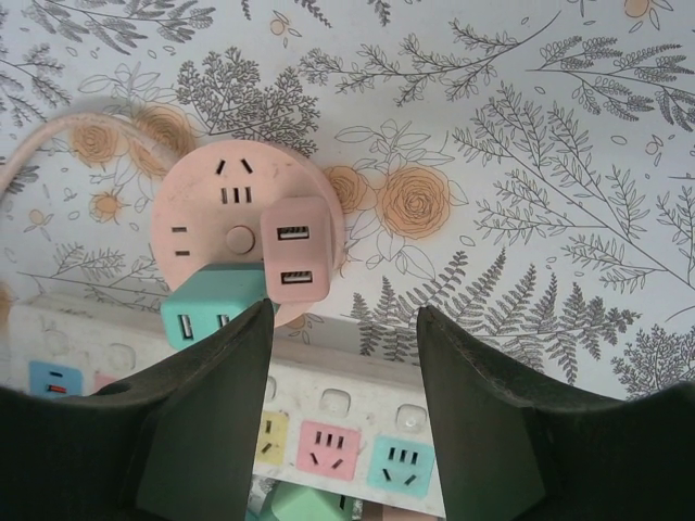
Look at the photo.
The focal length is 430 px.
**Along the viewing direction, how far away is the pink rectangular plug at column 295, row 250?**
approximately 0.178 meters

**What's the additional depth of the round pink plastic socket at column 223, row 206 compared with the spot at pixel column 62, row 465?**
approximately 0.171 meters

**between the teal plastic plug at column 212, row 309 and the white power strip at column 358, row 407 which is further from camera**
the white power strip

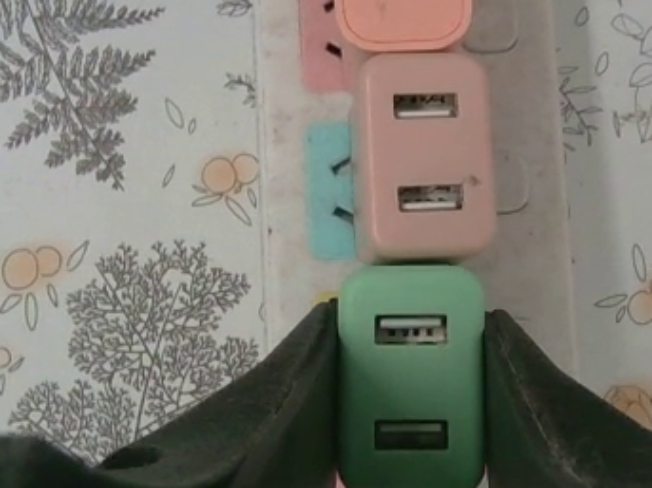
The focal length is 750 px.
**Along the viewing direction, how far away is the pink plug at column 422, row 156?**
approximately 0.140 meters

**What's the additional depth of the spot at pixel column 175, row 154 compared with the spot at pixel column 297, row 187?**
approximately 0.032 meters

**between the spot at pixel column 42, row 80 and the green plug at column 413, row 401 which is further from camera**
the spot at pixel column 42, row 80

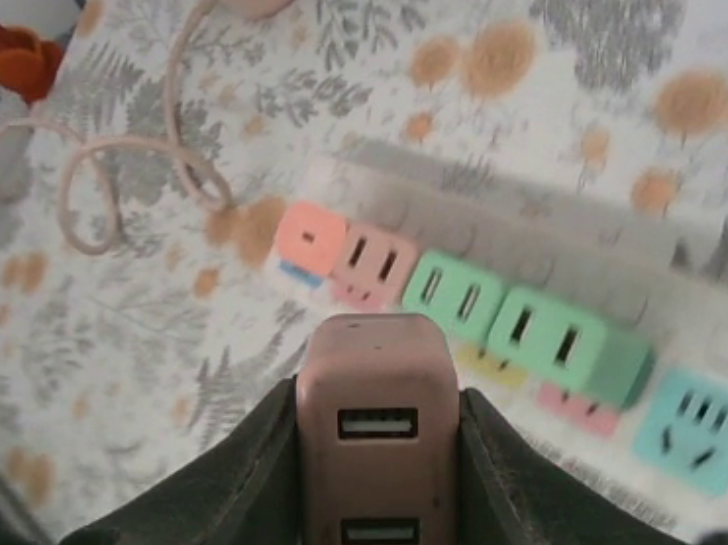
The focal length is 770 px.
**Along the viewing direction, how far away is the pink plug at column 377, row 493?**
approximately 0.119 meters

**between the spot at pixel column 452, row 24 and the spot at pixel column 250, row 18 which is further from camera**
the spot at pixel column 250, row 18

